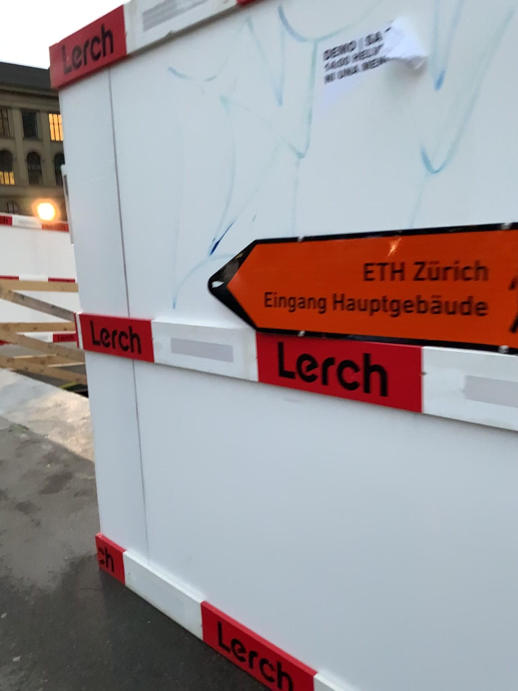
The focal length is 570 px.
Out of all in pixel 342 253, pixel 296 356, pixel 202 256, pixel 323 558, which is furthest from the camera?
pixel 202 256

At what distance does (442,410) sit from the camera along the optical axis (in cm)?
121

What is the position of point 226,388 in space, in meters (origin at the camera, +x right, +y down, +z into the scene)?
(-0.09, 0.15, 1.73)

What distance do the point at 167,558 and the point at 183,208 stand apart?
1287 millimetres

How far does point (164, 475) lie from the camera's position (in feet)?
6.76

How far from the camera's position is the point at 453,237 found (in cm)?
114

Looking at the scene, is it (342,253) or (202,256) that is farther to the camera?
(202,256)

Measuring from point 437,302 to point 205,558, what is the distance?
4.15ft

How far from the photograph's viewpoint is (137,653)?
1.92 m

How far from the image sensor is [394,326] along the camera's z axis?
126 centimetres

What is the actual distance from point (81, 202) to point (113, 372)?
2.14ft

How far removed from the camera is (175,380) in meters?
1.91

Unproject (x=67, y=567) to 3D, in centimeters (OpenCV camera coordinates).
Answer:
(-83, 99, 249)

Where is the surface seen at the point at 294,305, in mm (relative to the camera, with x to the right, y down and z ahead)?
(91, -83, 1442)

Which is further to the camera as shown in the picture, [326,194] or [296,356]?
[296,356]

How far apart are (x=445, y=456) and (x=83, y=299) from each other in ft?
4.99

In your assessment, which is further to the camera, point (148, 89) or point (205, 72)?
point (148, 89)

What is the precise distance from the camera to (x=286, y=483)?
5.30 feet

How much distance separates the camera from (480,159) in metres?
1.10

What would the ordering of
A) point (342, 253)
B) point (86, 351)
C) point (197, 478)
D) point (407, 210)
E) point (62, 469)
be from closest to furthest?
point (407, 210), point (342, 253), point (197, 478), point (86, 351), point (62, 469)

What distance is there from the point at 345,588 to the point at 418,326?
30.5 inches

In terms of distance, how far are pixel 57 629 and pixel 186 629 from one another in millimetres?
475

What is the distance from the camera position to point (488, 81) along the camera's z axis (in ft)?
3.49
